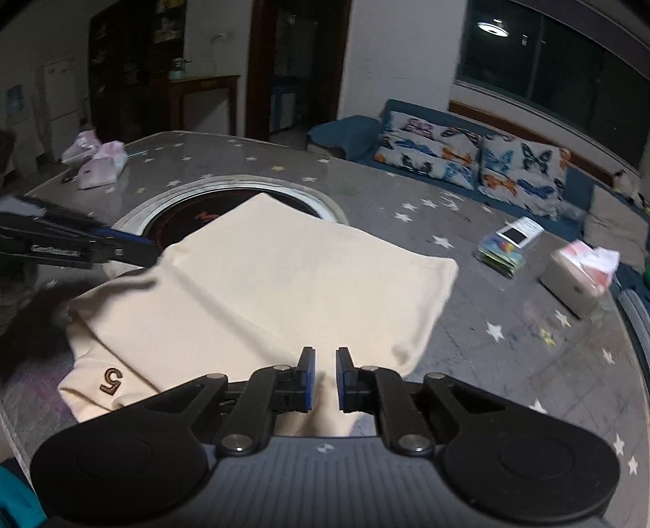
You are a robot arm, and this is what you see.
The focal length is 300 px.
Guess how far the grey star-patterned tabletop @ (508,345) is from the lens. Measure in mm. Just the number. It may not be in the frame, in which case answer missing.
257
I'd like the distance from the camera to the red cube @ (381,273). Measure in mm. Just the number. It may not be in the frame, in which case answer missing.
missing
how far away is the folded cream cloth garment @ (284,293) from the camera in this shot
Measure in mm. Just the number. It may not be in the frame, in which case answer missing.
278
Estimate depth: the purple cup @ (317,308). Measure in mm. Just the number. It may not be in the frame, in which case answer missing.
missing
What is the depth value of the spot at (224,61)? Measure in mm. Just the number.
2069
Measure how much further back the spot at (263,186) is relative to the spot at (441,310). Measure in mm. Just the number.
185
